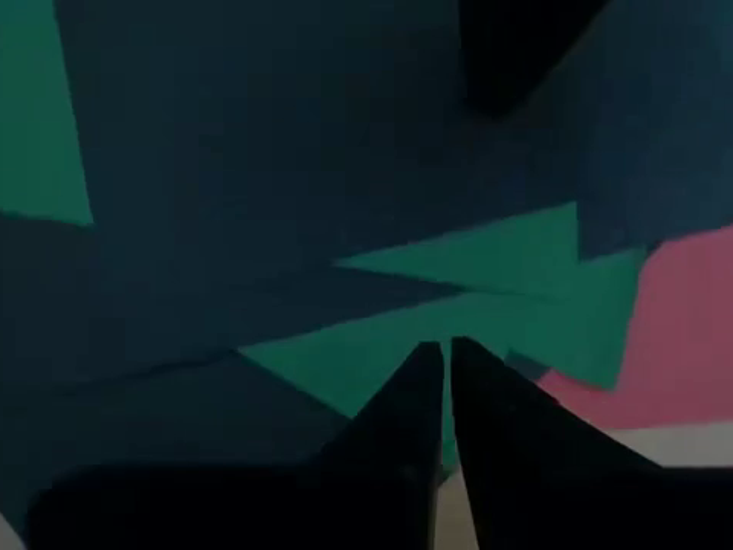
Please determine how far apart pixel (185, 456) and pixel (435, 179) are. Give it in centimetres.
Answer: 10.7
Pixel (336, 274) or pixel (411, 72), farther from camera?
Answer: pixel (411, 72)
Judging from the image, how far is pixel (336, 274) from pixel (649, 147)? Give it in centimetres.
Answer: 12.6
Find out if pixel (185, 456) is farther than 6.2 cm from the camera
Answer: Yes.
